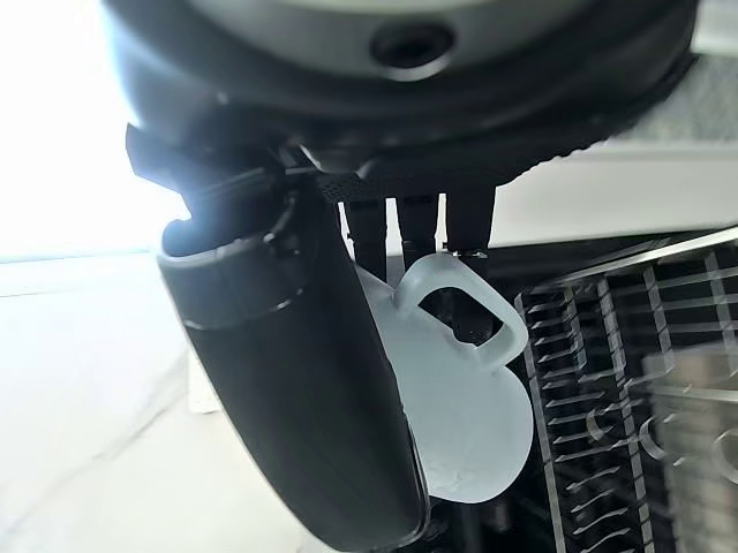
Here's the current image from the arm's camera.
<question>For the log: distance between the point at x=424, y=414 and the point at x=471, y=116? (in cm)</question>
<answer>9.4 centimetres</answer>
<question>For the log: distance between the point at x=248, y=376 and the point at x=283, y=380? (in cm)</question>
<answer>0.7 centimetres</answer>
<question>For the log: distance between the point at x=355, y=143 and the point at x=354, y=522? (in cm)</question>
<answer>8.8 centimetres</answer>
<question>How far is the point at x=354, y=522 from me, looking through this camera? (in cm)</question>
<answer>8.7 centimetres</answer>
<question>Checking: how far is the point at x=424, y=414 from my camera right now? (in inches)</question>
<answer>4.6 inches</answer>
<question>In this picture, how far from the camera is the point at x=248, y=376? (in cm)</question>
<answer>6.9 centimetres</answer>
